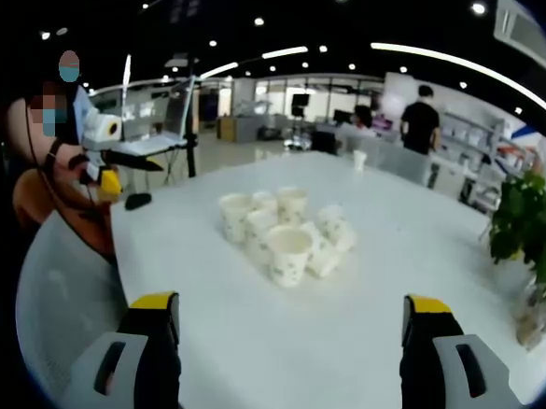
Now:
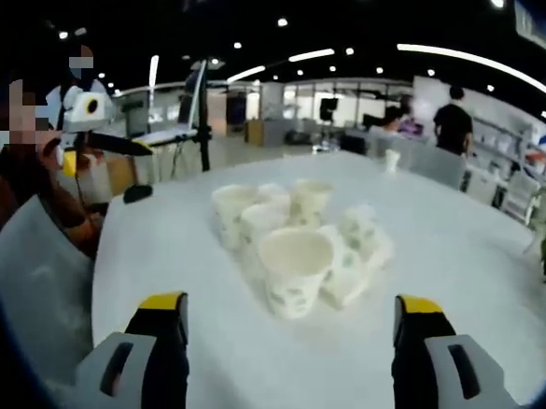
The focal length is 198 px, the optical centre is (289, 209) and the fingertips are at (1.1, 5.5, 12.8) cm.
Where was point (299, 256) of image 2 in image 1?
[289, 244]
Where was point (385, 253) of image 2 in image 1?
[349, 241]
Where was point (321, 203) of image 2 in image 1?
[300, 205]
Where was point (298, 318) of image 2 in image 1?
[291, 286]
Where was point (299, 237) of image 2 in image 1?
[289, 232]
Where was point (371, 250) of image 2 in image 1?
[337, 239]
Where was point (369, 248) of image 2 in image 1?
[335, 238]
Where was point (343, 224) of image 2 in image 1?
[317, 222]
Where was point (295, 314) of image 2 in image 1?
[290, 282]
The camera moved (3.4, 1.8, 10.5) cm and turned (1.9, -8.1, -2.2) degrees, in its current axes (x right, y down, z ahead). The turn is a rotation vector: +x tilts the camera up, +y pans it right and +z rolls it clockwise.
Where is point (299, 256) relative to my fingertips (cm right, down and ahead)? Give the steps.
Same point in image 1: (289, 244)
Lens distortion: small
Without the rotation = (289, 244) rotated by (-1.9, 8.1, 2.2) degrees = (316, 252)
Shift in x = 316 - 299 = 17 px
Pixels from centre = 316 - 289 = 27 px
Depth = (focal length * move right - pixels from centre * move ahead) / shift = (198 * 3.4 - 27 * 10.5) / 17 = (673.2 - 283.5) / 17 = 389.7 / 17 = 22.9 cm
Right of the camera = (x - centre x) * depth / focal length = (299 - 289) * 22.9 / 198 = 1.2 cm
Down from the camera = (y - centre y) * depth / focal length = (256 - 209) * 22.9 / 198 = 5.4 cm
From the fingertips = (right, down, depth) - fingertips = (1.2, 5.4, 22.9) - (1.1, 5.5, 12.8) = (0.1, -0.1, 10.1) cm
If I closed now, would that point be between the fingertips? no
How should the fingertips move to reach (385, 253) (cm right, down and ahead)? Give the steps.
Same point in image 1: (349, 241)
Lens distortion: too large to triangulate
Depth: about 25.5 cm
Right of the camera: about 13.8 cm
Down from the camera: about 6.3 cm
From the fingertips = (right, down, depth) - fingertips = (13.8, 6.3, 25.5) - (1.1, 5.5, 12.8) = (12.7, 0.8, 12.7) cm
If I closed now, would that point be between the fingertips? no
